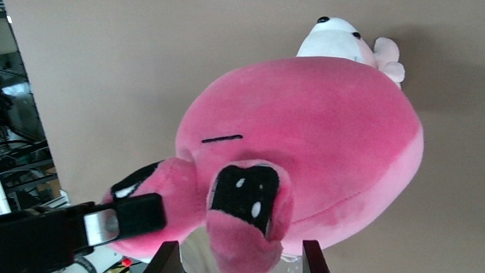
Is the pink toy at pixel x=298, y=148 inside 0.13 m of the manipulator's finger tips? Answer yes or no.
yes
Is the small pale plush animal at pixel x=334, y=38 inside 0.1 m of the manipulator's finger tips? Answer yes or no.
no
